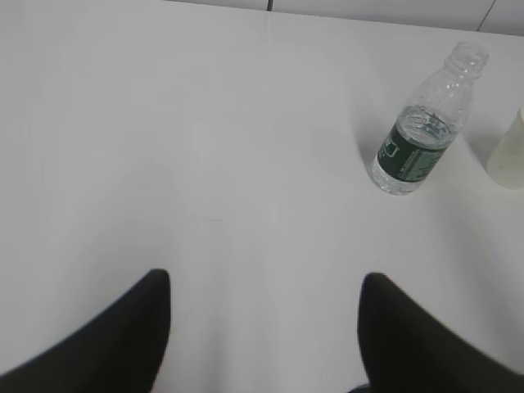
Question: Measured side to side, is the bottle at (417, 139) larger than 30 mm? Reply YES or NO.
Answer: YES.

